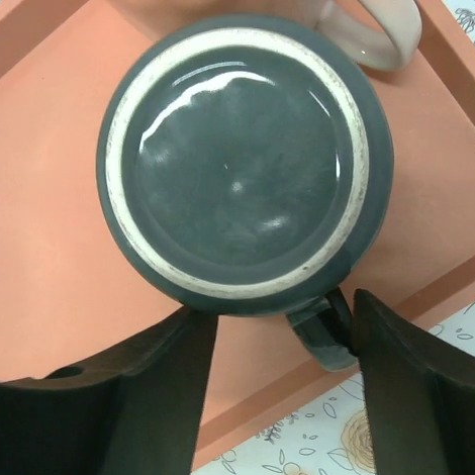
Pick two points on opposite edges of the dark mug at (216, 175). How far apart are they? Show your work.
Actual size ≈ 7.8 cm
Opposite edges: (98, 151), (385, 210)
Size in the image = √((385 - 98)² + (210 - 151)²) = 293 px
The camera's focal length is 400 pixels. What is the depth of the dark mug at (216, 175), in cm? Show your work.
Depth = focal length · actual size / size in the image = 400 · 7.8 / 293 = 10.6 cm
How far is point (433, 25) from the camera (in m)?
0.157
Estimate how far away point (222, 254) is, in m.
0.103
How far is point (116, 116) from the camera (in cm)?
10.4
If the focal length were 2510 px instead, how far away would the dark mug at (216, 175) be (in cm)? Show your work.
Depth = focal length · actual size / size in the image = 2510 · 7.8 / 293 = 66.8 cm
